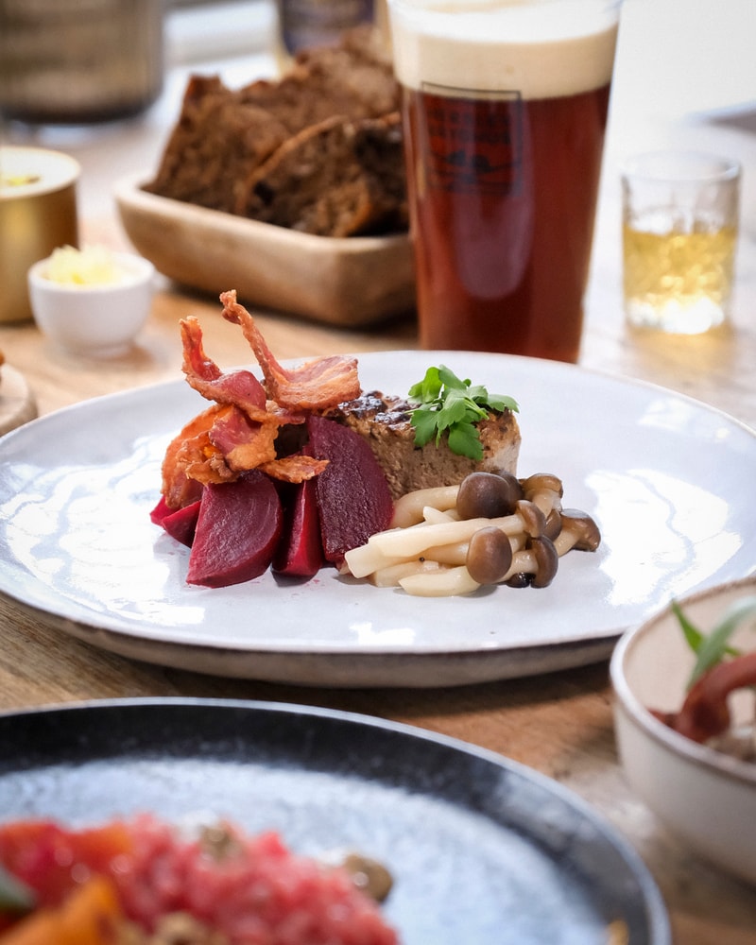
Tell me the distance from the viewpoint to the red beet wedge at (347, 488). [centimeters] No need to be exact. Digits only.
Answer: 61
How far from the shot glass at (678, 240) is the small white bowl at (94, 307)? [centimeters] No need to be exact. Digits only.
Answer: 24
Measure the meat terrine slice at (426, 458) to the rye bread slice at (335, 180), straight line. [centimeters] No need to be exact. Digits only.
Answer: 22
Estimate how far from the lens the meat terrine slice at (426, 458) is. [centimeters] No need to be exact. Digits only.
Answer: 62
From this vantage point, how far off is the small white bowl at (94, 307)? [centimeters] No need to be exact. Digits only.
Answer: 79
Can you tell me which is farther away, the shot glass at (678, 240) or point (178, 579)?
Answer: shot glass at (678, 240)
Is the rye bread slice at (335, 180) at less than 30 cm from the camera?
Answer: nope
Roughly how far is point (459, 726) from the red beet wedge at (347, 488) in the actual scene? [centimeters] No need to be exact. Digits only.
Answer: 10
